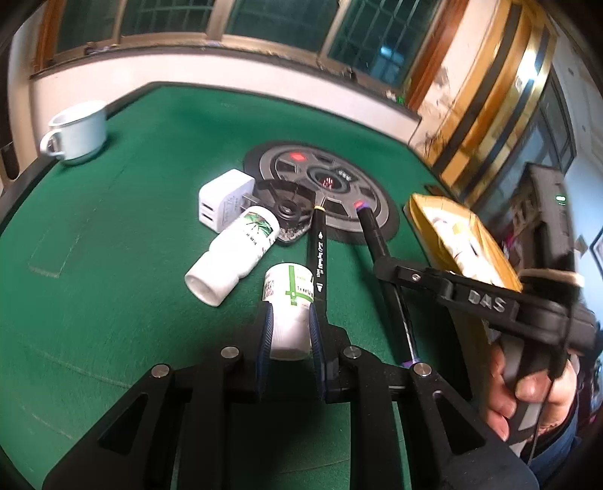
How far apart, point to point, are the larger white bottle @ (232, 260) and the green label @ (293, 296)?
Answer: About 0.044 m.
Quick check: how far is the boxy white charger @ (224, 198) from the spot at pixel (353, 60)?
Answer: My estimate is 1.493 m.
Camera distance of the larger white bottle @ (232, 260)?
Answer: Its depth is about 0.142 m.
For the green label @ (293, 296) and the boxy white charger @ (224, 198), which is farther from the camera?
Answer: The boxy white charger is the more distant one.
